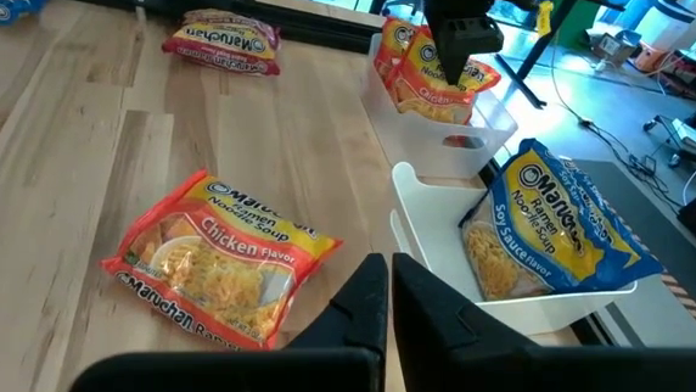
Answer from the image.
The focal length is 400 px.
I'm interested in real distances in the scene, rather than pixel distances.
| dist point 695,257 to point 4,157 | 281.2 centimetres |
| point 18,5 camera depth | 43.1 centimetres |
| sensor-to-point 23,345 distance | 23.6 centimetres |
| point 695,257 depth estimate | 208.1 centimetres |
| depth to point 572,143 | 263.8 centimetres |
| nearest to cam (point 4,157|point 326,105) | point 4,157 |
